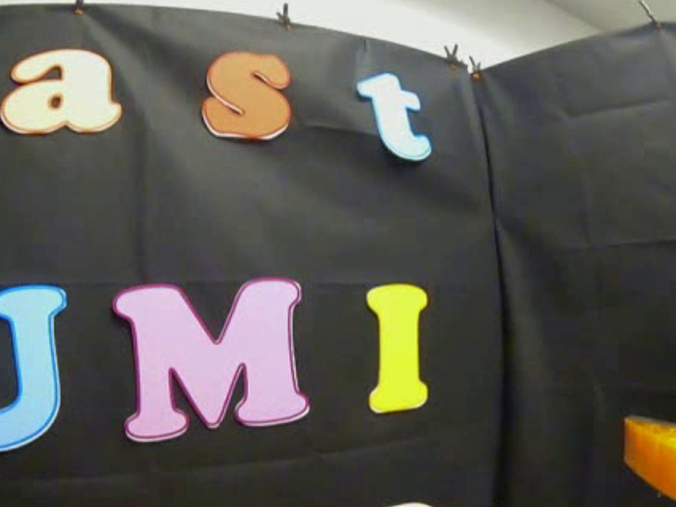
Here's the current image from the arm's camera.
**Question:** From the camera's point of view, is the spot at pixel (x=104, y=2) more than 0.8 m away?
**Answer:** Yes.

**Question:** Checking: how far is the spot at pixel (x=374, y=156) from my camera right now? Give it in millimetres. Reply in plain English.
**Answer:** The spot at pixel (x=374, y=156) lies at roughly 1133 mm from the camera.

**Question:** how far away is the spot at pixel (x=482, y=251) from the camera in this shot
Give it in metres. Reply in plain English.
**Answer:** Along the camera's viewing axis, the spot at pixel (x=482, y=251) is 1.216 m out.

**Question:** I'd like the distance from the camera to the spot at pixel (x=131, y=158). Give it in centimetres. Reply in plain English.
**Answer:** In this image, the depth of the spot at pixel (x=131, y=158) is roughly 88.2 cm.

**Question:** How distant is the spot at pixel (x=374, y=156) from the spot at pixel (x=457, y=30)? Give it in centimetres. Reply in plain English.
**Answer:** Between the spot at pixel (x=457, y=30) and the spot at pixel (x=374, y=156), the distance is 80.3 cm.

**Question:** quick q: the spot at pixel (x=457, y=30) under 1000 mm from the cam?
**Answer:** No.

